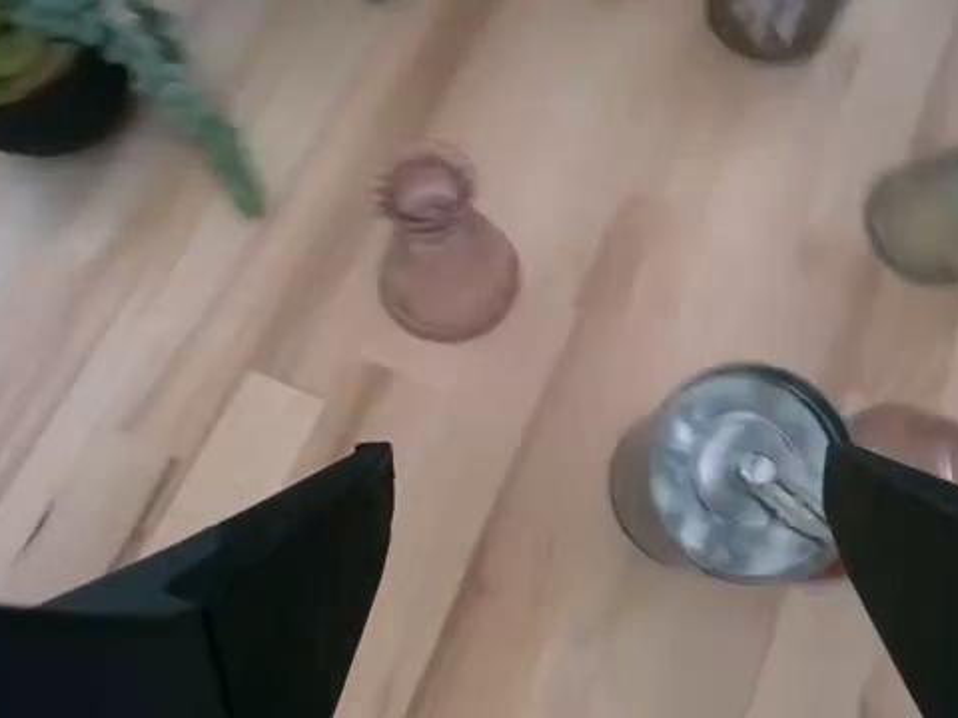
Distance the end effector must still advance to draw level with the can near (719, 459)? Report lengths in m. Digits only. 0.10
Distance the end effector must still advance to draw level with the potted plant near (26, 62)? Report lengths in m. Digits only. 0.20
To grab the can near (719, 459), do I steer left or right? right
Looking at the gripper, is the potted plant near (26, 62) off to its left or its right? left
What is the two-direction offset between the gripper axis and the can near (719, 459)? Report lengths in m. 0.05 to the right, then 0.05 down
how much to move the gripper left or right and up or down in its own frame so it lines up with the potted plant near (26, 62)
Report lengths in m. 0.24 to the left, then 0.08 up
